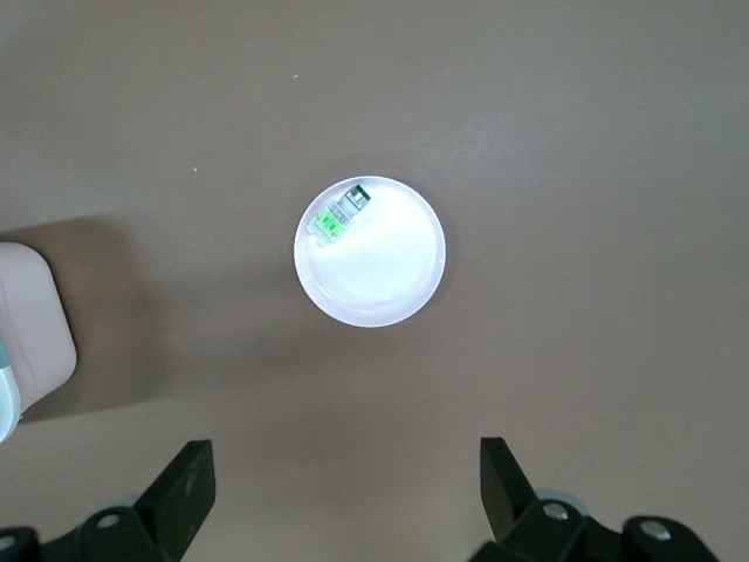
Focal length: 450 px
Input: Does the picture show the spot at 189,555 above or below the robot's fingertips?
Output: below
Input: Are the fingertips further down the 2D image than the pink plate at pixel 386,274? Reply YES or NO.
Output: YES
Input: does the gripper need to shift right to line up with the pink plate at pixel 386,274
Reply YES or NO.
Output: YES
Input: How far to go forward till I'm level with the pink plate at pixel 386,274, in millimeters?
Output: 407 millimeters
